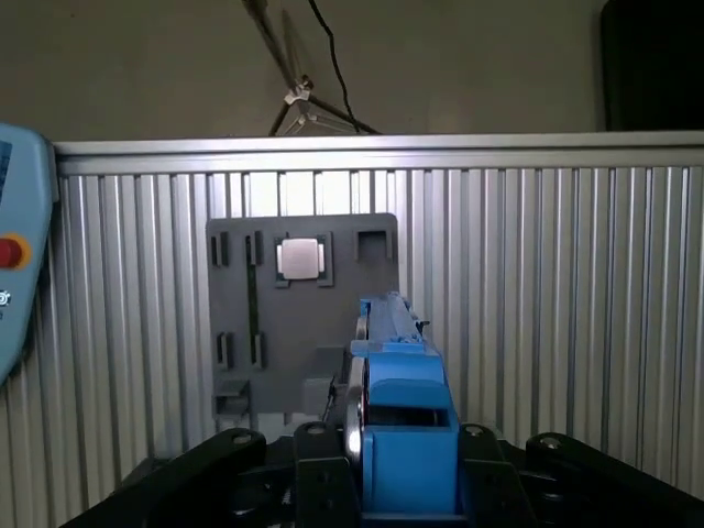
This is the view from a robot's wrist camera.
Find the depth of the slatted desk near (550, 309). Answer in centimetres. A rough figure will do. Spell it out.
forty-eight centimetres
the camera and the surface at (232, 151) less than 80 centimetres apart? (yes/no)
yes
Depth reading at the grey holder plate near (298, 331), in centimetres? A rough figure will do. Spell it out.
forty-seven centimetres
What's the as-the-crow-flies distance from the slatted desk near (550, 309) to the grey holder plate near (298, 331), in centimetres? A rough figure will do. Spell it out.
twenty-eight centimetres
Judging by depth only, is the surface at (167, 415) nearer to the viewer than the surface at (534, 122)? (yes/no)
yes
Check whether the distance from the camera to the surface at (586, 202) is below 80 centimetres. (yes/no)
yes
